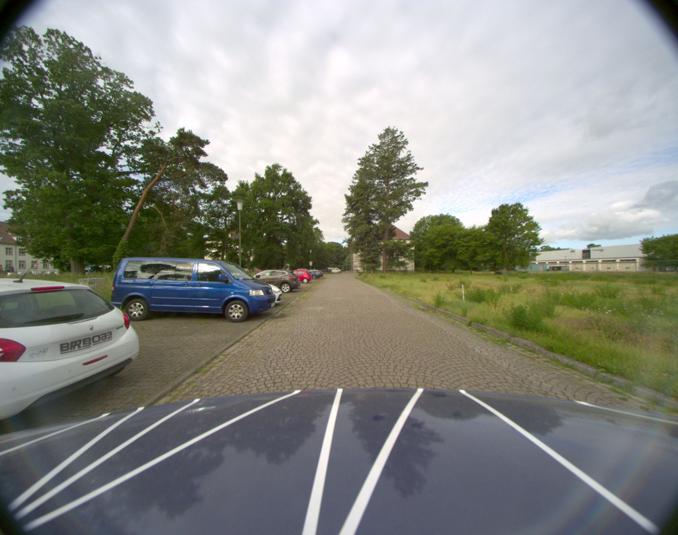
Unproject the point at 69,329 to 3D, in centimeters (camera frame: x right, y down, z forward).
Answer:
(-309, 68, 272)

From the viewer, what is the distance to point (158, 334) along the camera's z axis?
249 inches

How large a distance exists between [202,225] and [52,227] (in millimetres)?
18010

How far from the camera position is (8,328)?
2421 mm

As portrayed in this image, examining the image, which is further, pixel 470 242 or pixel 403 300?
pixel 470 242

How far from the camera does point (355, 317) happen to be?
8.06m

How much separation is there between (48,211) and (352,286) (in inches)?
1365

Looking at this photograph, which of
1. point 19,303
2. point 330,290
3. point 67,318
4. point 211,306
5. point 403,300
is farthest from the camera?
point 330,290

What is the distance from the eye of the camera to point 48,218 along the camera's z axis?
25999 millimetres

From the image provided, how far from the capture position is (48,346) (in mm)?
2476

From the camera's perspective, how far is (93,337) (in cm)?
291

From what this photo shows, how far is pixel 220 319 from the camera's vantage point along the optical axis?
26.7 ft

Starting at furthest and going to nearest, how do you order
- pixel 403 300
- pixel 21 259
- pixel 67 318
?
1. pixel 21 259
2. pixel 403 300
3. pixel 67 318

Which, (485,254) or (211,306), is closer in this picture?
(211,306)

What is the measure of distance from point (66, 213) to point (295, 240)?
34.4 meters

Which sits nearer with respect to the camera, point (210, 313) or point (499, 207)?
point (210, 313)

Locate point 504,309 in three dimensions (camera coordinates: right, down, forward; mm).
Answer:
(5473, 1321, 7941)

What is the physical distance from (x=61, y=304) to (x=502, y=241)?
4217 centimetres

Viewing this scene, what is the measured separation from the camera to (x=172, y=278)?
24.0 ft

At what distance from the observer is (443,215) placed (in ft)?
228

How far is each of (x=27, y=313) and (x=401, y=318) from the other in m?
7.82

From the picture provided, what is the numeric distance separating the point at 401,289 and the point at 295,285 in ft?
23.9

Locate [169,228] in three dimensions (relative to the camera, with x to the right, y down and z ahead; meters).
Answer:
(-21.73, -5.30, 30.28)
